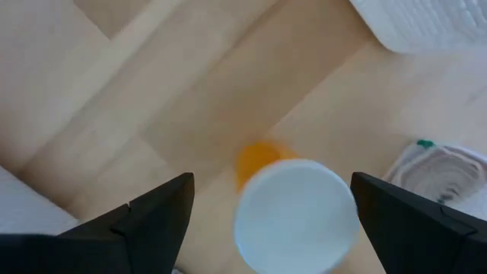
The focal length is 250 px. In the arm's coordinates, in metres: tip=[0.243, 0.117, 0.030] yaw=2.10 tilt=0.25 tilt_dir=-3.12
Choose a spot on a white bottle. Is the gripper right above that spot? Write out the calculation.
White bottle: at (295, 217)
Going straight down, the gripper lands at: (268, 182)
Gap right in the image ≈ 0.002 m
Gap up in the image ≈ -0.002 m
Image right, in the arm's axes = (cos(yaw), sin(yaw)) = (cos(2.10), sin(2.10)) = (-0.505, 0.863)
Image up, in the arm's axes = (-sin(yaw), cos(yaw)) = (-0.863, -0.505)
Move = gap right × image right + gap up × image up = 0.002 × (-0.505, 0.863) + (-0.002) × (-0.863, -0.505) = (0.001, 0.003) m
Target = tip + move = (0.243, 0.117) + (0.001, 0.003) = (0.244, 0.120) m
Distance to move = √(0.001² + 0.003²) = 0.003 m
Lined up (within 0.02 m)? 0.003 < 0.02, so yes
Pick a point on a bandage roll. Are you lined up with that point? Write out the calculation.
Bandage roll: at (446, 171)
Going straight down, the gripper lands at: (268, 182)
Gap right in the image ≈ 0.112 m
Gap up in the image ≈ -0.005 m, after correcting for the viewing angle (in raw pixels, the point is above the landing spot)
Image right, in the arm's axes = (cos(yaw), sin(yaw)) = (cos(2.10), sin(2.10)) = (-0.505, 0.863)
Image up, in the arm's axes = (-sin(yaw), cos(yaw)) = (-0.863, -0.505)
Move = gap right × image right + gap up × image up = 0.112 × (-0.505, 0.863) + (-0.005) × (-0.863, -0.505) = (-0.052, 0.099) m
Target = tip + move = (0.243, 0.117) + (-0.052, 0.099) = (0.191, 0.216) m
Distance to move = √((-0.052)² + 0.099²) = 0.112 m
Lined up (within 0.02 m)? 0.112 ≥ 0.02, so no
